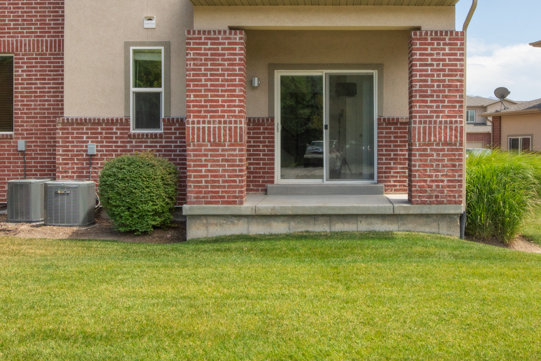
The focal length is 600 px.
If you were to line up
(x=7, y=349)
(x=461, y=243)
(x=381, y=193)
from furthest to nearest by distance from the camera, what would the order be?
(x=381, y=193) → (x=461, y=243) → (x=7, y=349)

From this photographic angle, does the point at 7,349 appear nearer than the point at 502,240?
Yes

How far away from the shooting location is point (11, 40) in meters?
11.4

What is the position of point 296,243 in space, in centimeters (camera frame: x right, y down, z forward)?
(35, 88, 868)

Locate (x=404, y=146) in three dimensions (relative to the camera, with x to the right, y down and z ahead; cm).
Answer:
(244, -64, 1113)

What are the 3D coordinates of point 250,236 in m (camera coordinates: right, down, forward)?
(-0.33, 0.84, 9.27)

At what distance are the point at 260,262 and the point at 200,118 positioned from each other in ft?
8.91

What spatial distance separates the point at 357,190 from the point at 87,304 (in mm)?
6434

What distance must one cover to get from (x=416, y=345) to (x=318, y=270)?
8.29 feet

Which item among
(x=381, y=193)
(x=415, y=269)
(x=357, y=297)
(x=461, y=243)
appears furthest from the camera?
(x=381, y=193)

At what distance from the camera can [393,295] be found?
6146 millimetres

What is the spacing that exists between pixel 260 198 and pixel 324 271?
3421 mm

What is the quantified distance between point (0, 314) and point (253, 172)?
6.44m

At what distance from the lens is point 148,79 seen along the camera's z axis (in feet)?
36.1

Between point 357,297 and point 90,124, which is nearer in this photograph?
point 357,297

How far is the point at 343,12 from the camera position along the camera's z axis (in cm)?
922

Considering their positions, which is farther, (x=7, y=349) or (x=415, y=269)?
(x=415, y=269)

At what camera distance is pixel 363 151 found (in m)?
11.3

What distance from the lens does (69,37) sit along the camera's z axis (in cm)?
1079

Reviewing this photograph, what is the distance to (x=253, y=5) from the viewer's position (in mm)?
9095

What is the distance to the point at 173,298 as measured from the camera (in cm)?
591

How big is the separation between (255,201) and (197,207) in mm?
1167

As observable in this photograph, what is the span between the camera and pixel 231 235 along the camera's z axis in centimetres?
937
